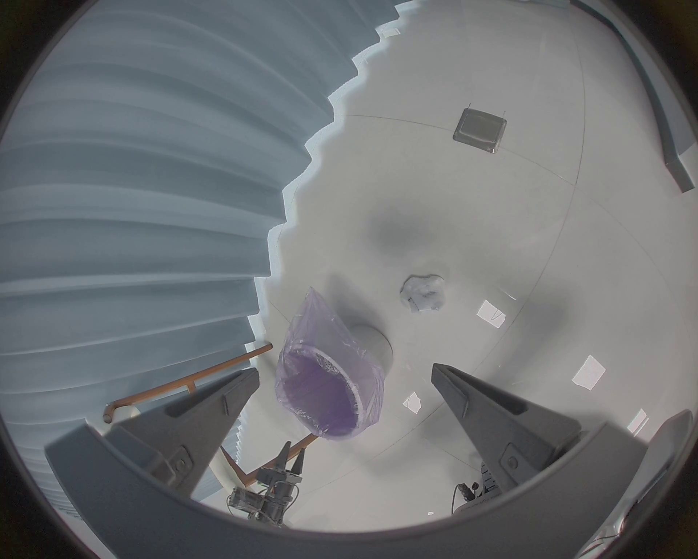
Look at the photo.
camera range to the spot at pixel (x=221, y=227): 0.532 meters
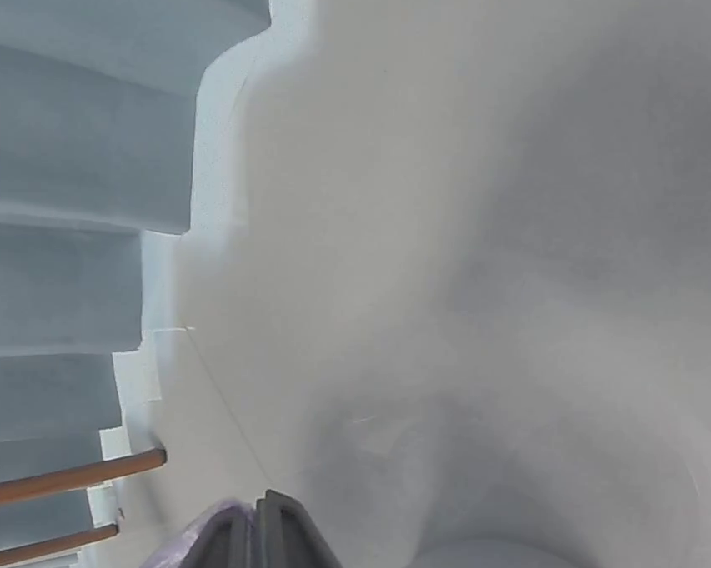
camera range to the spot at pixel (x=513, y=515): 0.246 meters
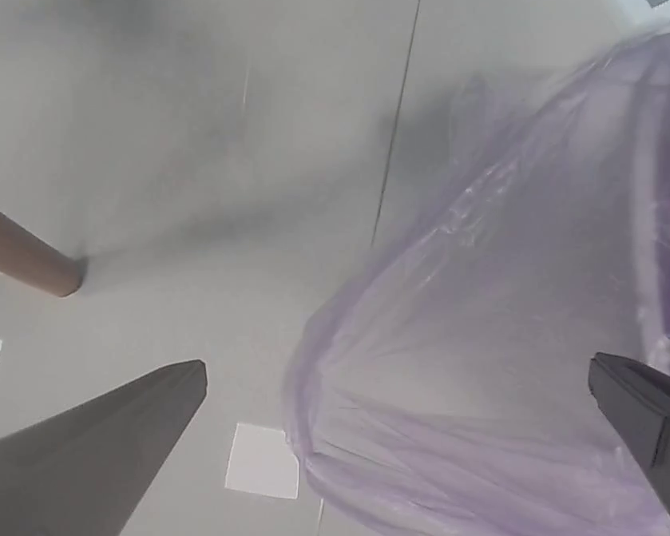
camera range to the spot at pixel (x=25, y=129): 0.291 meters
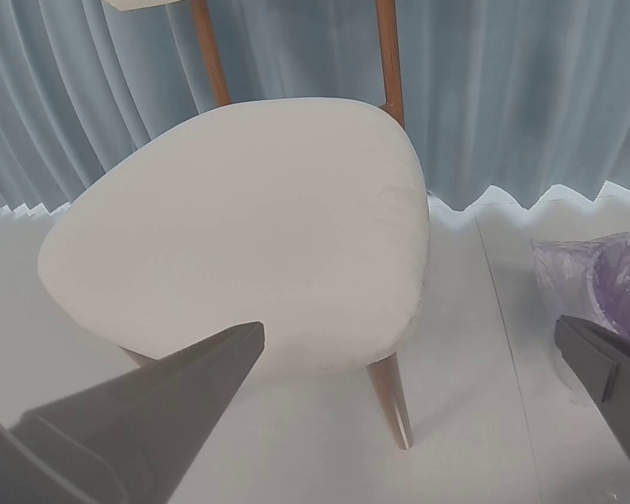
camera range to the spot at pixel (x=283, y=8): 0.456 meters
